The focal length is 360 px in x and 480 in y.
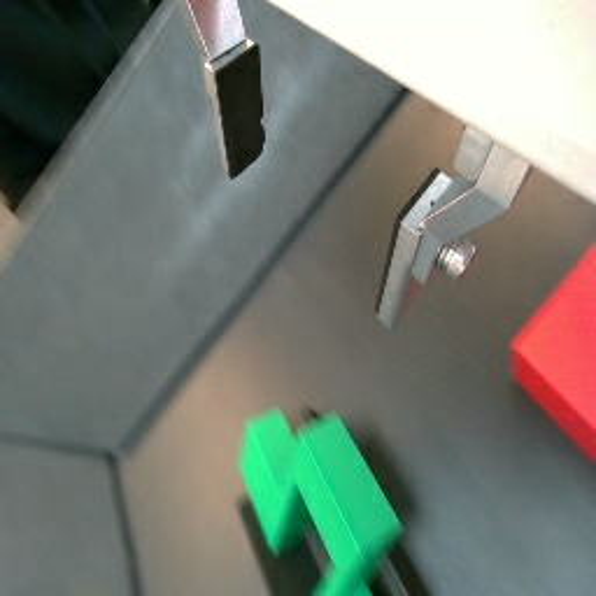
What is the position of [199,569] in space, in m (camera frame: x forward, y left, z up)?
(0.329, 0.084, -0.186)

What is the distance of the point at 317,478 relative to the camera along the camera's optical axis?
20.6 centimetres

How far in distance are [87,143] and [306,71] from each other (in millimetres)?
231

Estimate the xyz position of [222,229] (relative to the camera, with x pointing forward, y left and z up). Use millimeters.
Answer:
(384, 73, 54)

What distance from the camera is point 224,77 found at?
5.34 inches

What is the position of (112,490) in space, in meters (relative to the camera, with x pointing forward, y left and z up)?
(0.402, 0.199, -0.161)

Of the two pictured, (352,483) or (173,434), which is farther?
(173,434)

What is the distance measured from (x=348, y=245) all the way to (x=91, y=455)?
1.131ft

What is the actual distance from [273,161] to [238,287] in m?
0.106

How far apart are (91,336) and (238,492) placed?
0.687 ft

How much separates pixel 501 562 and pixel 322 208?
26.8 centimetres

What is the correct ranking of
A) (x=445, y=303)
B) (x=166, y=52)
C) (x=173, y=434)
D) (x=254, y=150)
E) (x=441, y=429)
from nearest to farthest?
1. (x=254, y=150)
2. (x=441, y=429)
3. (x=445, y=303)
4. (x=166, y=52)
5. (x=173, y=434)

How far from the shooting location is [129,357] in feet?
1.315

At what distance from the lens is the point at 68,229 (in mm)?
380

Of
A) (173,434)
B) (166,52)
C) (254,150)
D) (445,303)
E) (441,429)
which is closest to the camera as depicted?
(254,150)

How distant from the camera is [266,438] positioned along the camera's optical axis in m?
0.275

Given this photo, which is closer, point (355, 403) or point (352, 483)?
point (352, 483)

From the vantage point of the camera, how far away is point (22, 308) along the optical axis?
389 millimetres

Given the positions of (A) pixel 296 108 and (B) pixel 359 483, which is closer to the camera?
(B) pixel 359 483

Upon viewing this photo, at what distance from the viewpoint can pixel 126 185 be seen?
37.7 centimetres

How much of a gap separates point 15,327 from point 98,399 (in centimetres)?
10.6

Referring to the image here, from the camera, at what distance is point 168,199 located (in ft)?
1.247

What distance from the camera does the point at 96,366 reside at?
401 mm
